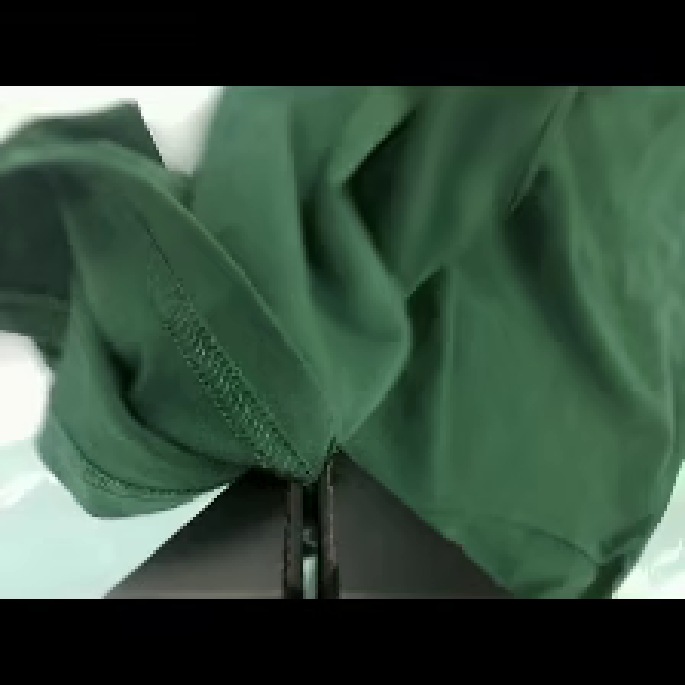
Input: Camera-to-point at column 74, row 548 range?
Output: 30.2cm
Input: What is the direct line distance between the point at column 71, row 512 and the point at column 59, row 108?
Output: 16.1cm
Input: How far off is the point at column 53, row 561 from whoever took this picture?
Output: 29.8cm
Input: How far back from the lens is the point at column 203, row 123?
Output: 31.4cm
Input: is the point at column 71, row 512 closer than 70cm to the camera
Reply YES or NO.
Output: YES
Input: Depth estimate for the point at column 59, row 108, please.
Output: 28.6cm
